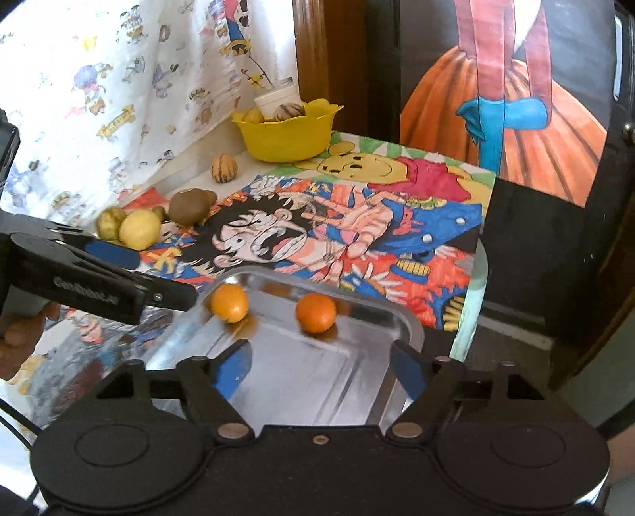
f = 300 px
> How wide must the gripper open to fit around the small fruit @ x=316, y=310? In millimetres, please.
34 mm
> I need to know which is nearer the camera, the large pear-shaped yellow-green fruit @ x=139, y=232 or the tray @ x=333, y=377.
The tray
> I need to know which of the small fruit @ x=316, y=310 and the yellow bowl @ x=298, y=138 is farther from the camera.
The yellow bowl
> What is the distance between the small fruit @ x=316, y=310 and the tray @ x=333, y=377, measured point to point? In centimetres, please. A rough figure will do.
5 cm
